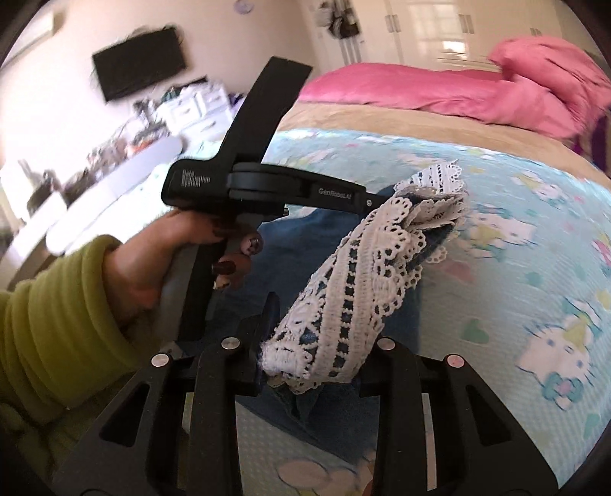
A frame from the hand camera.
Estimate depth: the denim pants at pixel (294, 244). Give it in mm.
257 millimeters
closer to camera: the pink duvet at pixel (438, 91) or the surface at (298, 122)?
the pink duvet at pixel (438, 91)
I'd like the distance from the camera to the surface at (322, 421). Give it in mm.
120 millimeters
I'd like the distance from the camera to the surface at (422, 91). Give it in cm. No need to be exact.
63 centimeters
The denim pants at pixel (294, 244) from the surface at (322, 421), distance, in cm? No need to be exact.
18 centimeters
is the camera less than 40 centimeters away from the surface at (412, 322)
yep
